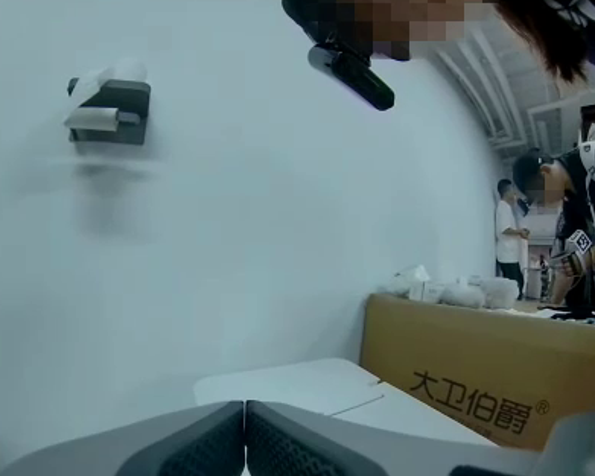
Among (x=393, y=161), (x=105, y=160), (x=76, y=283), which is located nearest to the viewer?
(x=76, y=283)

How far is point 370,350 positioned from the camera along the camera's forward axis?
0.771 metres

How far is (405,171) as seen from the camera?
1.027 m

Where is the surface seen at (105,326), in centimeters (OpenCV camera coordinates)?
(-41.2, 17.7, 36.2)

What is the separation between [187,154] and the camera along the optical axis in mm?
518

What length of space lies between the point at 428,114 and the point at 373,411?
59.86 inches

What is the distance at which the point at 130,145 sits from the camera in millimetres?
443

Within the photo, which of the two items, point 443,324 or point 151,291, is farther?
point 443,324

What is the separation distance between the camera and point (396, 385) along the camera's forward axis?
0.649 metres

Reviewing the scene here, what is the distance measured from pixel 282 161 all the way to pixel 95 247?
52.7 centimetres

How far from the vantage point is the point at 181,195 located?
0.499 metres

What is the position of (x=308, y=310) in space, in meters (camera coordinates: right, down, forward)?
(0.037, 0.215, 0.669)

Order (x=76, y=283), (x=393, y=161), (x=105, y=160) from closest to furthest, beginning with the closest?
(x=76, y=283), (x=105, y=160), (x=393, y=161)

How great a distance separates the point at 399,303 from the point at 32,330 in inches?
39.42

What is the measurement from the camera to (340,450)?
0.180 feet

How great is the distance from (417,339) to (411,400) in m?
0.289

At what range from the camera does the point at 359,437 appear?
0.063m

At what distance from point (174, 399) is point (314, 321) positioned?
460mm

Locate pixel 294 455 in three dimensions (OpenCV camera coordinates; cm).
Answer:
(0.3, 7.5, 5.9)

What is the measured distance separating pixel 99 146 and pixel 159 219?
0.226m

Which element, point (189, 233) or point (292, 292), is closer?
point (189, 233)

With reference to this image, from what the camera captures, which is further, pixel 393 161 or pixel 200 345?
pixel 393 161

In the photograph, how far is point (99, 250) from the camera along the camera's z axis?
1.249 feet
